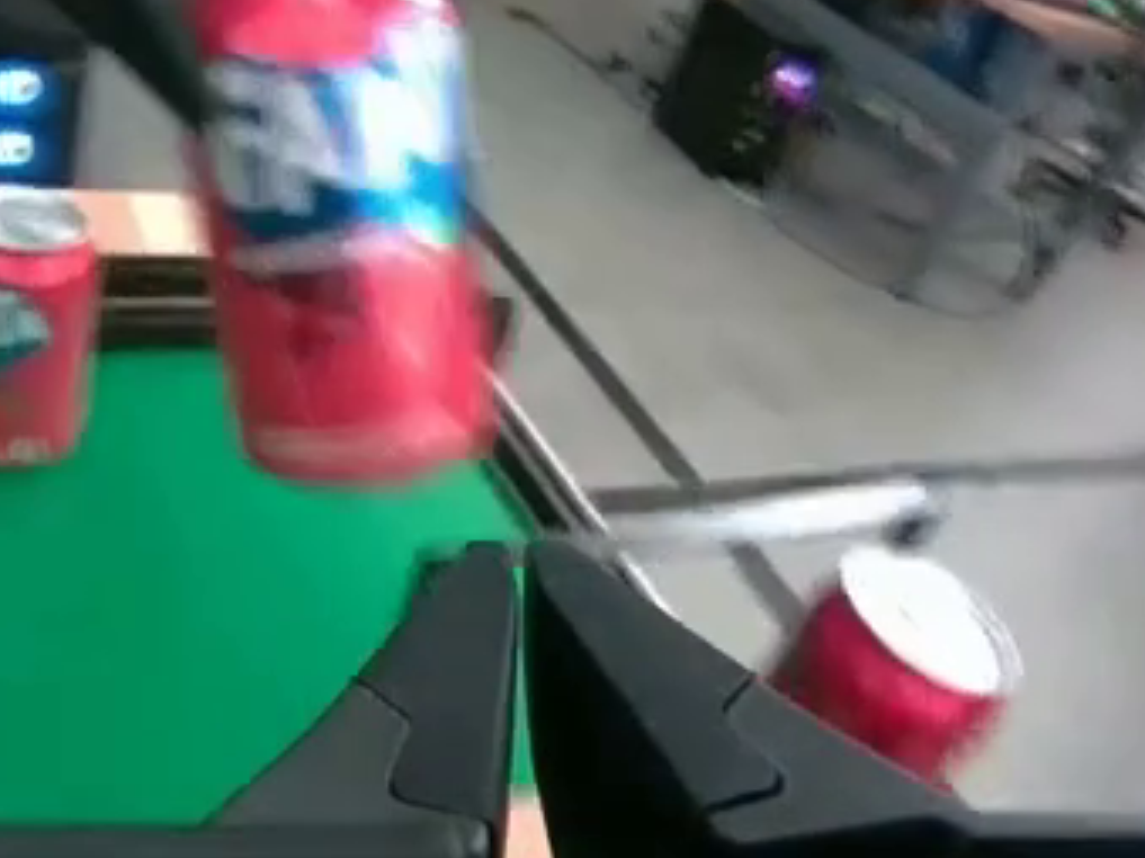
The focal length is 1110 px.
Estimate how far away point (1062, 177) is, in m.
3.487
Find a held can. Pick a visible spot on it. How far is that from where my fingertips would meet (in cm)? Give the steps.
Where the fingertips would meet: at (540, 599), depth ~ 10.9 cm
Held can: at (339, 197), depth ~ 23.0 cm
Ahead = object depth - fingertip depth = 23.0 - 10.9 = 12.1 cm
Right of the fingertips ~ -3.0 cm
Down from the fingertips ~ -6.3 cm
Straight-line distance = sqrt(ahead**2 + right**2 + down**2) = sqrt(12.1**2 + (-3.0)**2 + (-6.3)**2) = 14.0 cm
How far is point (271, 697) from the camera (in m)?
0.459
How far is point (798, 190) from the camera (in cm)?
357.8
